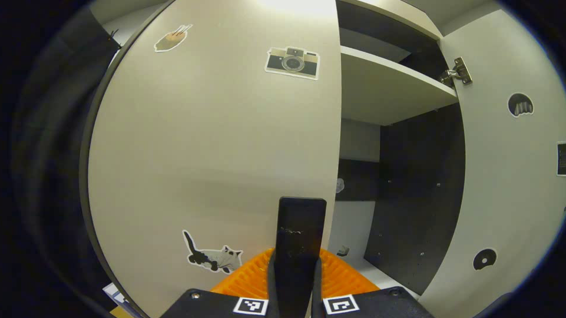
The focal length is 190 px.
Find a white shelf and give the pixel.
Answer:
[389, 90]

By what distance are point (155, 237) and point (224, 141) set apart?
5.23 inches

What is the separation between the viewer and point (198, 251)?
0.488 feet

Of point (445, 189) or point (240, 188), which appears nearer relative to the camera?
point (240, 188)

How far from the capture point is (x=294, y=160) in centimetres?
16.4

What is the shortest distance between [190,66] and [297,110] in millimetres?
125

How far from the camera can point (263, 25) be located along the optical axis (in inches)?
6.68

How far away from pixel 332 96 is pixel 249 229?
0.532 ft

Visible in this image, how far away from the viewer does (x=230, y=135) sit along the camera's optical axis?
15.9 centimetres

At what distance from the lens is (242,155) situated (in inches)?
6.28

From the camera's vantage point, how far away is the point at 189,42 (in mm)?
157

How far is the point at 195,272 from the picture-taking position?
14.6 cm

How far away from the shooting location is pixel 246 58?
165 mm

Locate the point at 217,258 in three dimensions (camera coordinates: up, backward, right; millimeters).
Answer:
(-108, -151, -64)

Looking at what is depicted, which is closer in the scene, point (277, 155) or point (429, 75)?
point (277, 155)

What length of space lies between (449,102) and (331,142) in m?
0.240

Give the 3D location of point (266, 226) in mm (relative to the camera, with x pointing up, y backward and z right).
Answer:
(-68, -158, -15)
